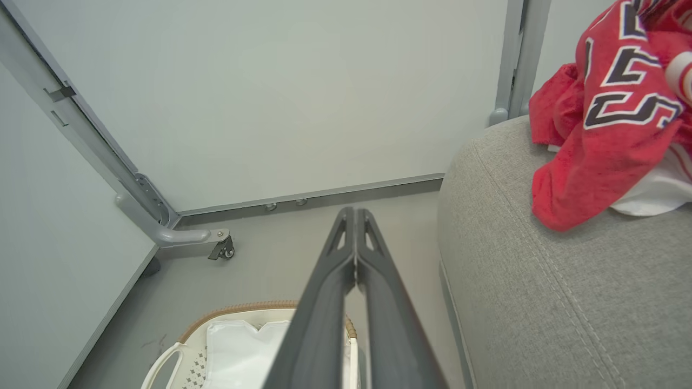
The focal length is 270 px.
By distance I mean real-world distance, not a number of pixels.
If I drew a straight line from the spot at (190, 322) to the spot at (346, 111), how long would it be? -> 24.5 in
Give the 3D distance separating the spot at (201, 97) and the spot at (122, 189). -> 12.3 in
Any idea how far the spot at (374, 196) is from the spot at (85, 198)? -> 28.0 in
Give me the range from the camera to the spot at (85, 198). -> 22.2 in
